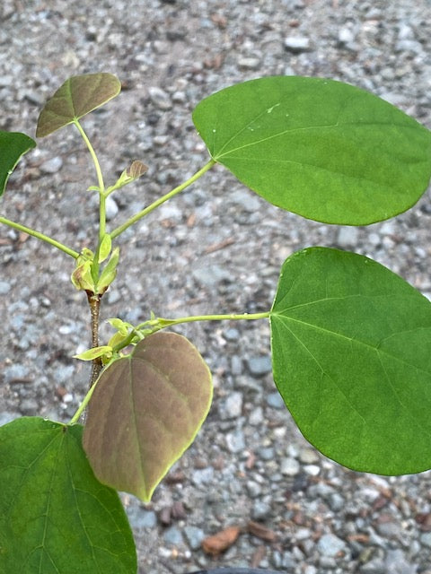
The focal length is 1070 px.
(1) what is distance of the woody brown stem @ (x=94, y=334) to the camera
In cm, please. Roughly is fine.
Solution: 39 centimeters
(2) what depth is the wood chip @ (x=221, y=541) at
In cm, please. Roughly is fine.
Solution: 68 centimeters
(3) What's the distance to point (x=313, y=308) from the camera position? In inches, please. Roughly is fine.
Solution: 16 inches
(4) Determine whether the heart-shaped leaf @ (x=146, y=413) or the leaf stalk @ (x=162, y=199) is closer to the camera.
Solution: The heart-shaped leaf
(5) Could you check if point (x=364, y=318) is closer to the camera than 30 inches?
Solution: Yes
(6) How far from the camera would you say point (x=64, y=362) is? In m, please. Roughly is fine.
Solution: 0.79 meters
